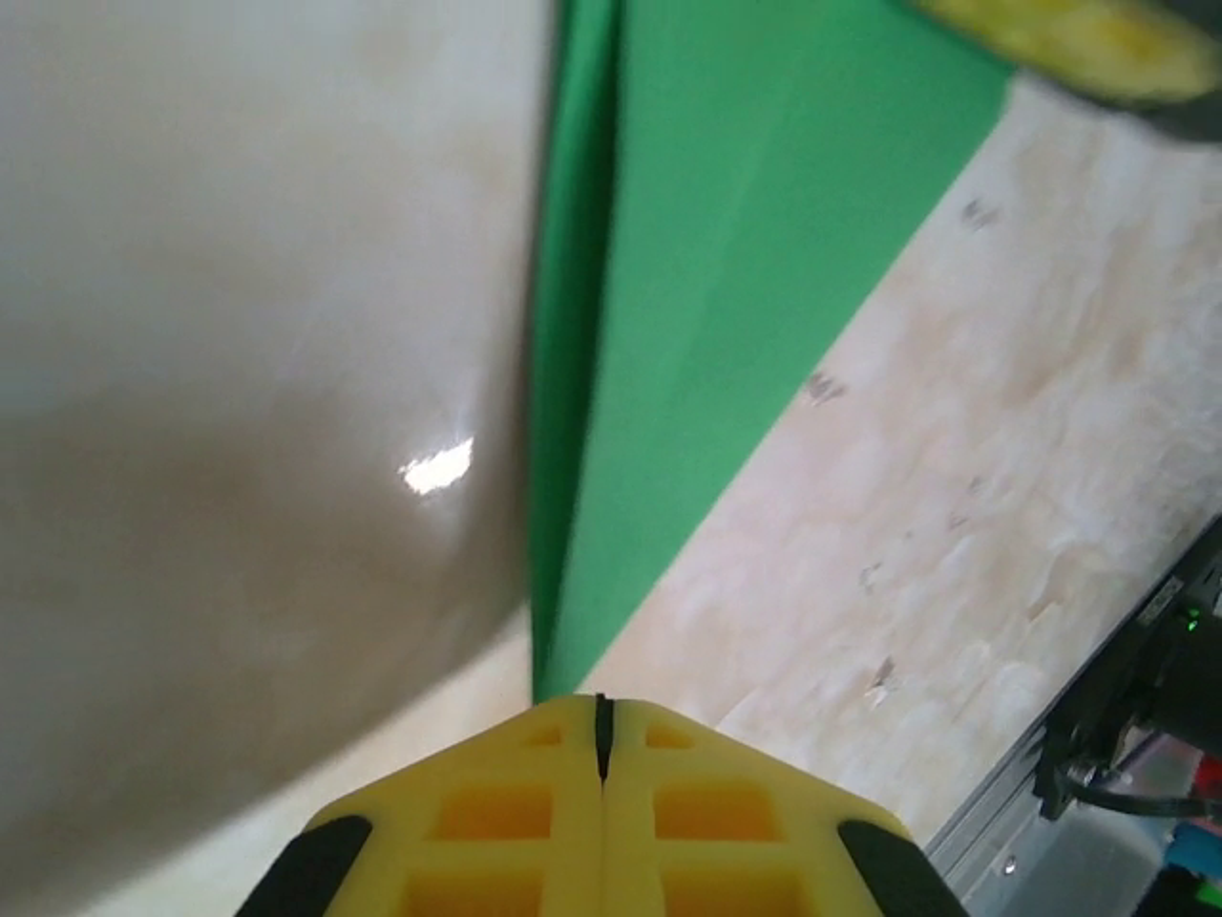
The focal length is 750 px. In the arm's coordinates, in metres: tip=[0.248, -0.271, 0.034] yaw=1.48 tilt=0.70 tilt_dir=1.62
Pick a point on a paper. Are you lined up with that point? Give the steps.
Paper: pixel (726, 287)
Going straight down, the gripper lands at: (525, 673)
Gap right in the picture: about 0.028 m
Gap up in the picture: about 0.053 m
Picture right, in the arm's axes = (cos(yaw), sin(yaw)) = (cos(1.48), sin(1.48)) = (0.091, 0.996)
Picture up, in the arm's axes = (-sin(yaw), cos(yaw)) = (-0.996, 0.091)
Move = gap right * picture right + gap up * picture up = 0.028 * (0.091, 0.996) + 0.053 * (-0.996, 0.091) = (-0.050, 0.033) m
New position = tip + move = (0.248, -0.271) + (-0.050, 0.033) = (0.198, -0.238) m
Distance to move = sqrt((-0.050)^2 + 0.033^2) = 0.060 m
Lined up (within 0.02 m)? 0.060 >= 0.02, so no
